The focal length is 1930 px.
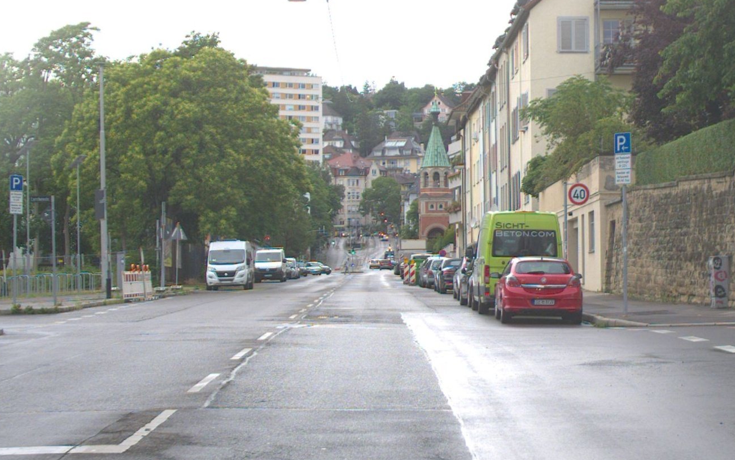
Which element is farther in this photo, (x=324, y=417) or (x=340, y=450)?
(x=324, y=417)

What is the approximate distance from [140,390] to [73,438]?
5.25 metres

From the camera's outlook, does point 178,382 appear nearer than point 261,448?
No

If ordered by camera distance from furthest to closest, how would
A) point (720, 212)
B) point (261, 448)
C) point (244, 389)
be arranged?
point (720, 212) > point (244, 389) > point (261, 448)

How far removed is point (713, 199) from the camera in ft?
152

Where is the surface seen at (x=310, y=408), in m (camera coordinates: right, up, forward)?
(-0.54, -1.66, 18.04)

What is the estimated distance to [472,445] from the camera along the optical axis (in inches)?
589

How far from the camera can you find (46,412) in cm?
1801

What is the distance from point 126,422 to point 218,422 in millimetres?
798

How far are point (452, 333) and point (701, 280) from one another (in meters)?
13.7

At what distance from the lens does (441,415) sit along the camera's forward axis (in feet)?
57.1

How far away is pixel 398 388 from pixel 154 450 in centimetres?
653

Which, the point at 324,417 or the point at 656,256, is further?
the point at 656,256

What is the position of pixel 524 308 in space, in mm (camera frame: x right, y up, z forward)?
(3239, -1612, 39896)

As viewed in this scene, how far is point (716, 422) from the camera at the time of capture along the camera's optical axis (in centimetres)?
1657

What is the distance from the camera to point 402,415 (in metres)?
17.4

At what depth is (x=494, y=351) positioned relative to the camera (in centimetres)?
2743

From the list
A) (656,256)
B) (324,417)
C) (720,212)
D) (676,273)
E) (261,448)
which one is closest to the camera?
(261,448)

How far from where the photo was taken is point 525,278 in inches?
1584

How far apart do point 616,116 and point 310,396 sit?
4897cm

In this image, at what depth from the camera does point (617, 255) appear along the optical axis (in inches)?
2492

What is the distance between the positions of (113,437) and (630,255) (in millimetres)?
48259

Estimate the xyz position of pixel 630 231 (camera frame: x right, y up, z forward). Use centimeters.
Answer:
(853, -4, 6247)
